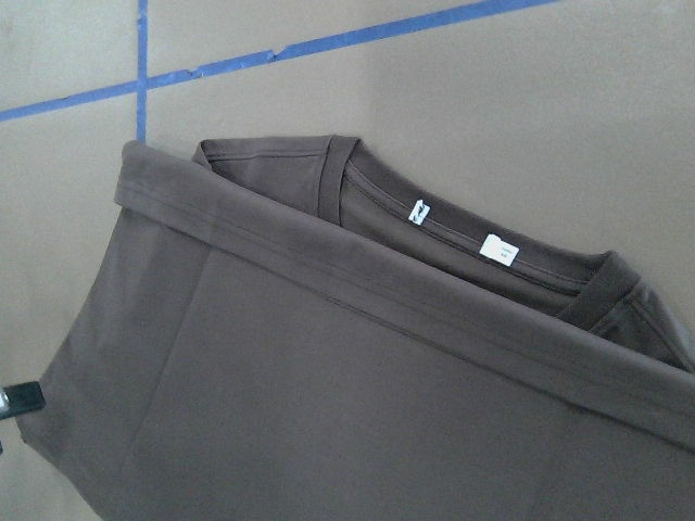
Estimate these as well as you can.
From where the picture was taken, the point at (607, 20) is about 0.281 metres away.
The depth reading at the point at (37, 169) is 0.458 metres.
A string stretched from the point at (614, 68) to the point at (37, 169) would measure 0.469 metres.
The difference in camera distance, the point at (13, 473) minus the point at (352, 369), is 0.120 metres.
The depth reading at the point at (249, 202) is 0.361 metres.
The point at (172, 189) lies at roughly 0.392 metres from the camera.
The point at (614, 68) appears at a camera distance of 0.278 metres.
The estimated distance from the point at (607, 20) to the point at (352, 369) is 0.255 metres.
